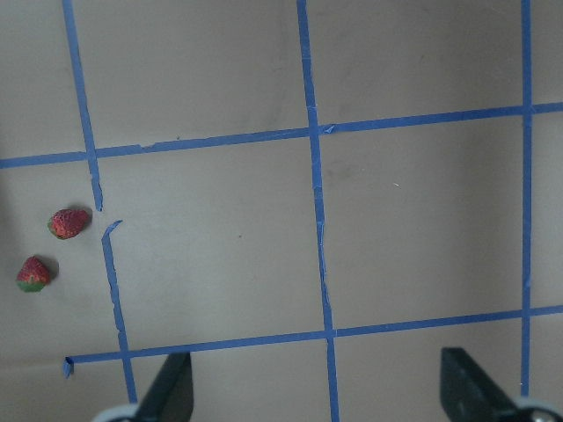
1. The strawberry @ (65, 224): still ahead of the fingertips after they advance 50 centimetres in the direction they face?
no
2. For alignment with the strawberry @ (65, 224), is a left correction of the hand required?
yes
